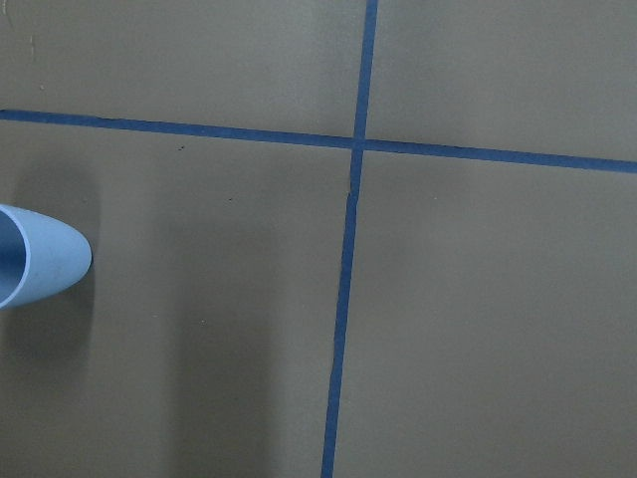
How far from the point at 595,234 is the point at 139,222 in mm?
407

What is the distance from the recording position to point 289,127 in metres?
0.417

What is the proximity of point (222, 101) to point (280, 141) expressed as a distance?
0.065 meters

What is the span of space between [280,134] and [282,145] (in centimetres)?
1.0

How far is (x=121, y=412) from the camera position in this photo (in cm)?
41.2

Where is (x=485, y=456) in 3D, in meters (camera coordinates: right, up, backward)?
(0.144, -0.191, -0.401)

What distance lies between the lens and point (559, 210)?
408 mm

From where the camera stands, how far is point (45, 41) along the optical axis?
0.427 meters

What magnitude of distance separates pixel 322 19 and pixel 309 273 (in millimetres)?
232

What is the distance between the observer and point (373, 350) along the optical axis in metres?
0.408

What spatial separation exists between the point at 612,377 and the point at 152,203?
0.436 meters

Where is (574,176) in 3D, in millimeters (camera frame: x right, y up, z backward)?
(227, 54, -409)

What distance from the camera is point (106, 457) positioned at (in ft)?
1.349

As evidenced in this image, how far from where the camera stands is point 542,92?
16.23 inches

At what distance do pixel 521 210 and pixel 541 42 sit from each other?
15.4 cm

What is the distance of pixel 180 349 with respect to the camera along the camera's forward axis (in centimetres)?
41.3

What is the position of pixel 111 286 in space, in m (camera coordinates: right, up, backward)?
(-0.188, -0.044, -0.417)

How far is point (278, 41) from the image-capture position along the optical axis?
1.380 ft
